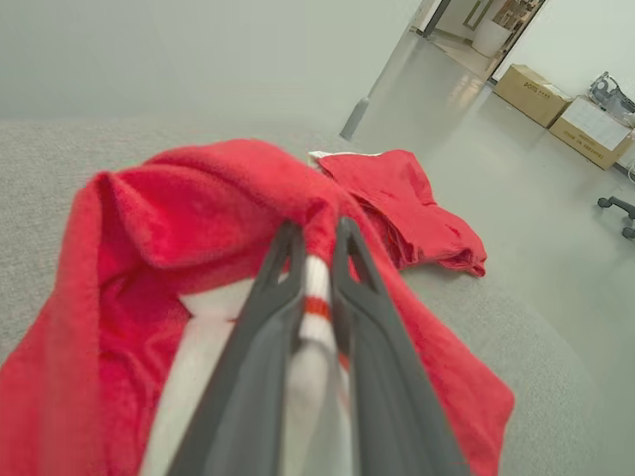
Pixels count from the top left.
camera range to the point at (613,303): 1485 mm
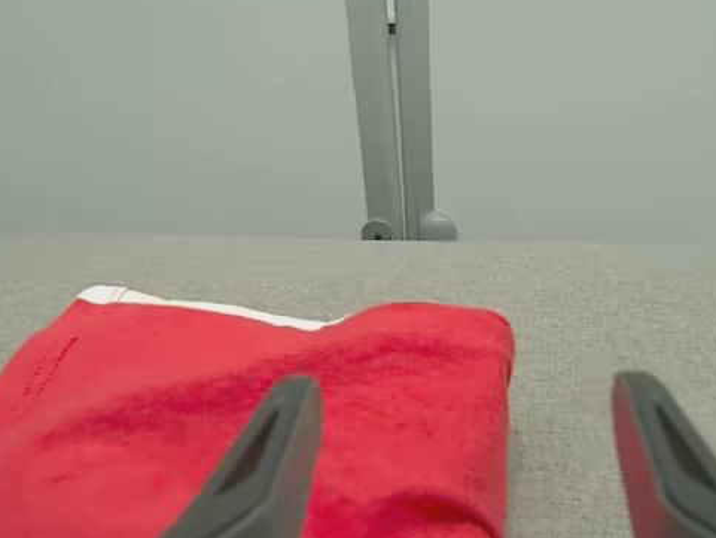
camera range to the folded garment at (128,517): 190 mm
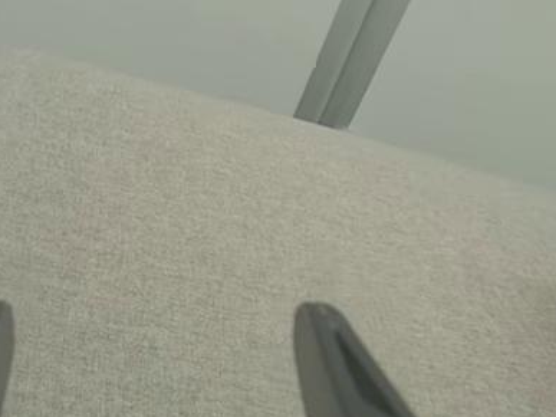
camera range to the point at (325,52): 760 mm
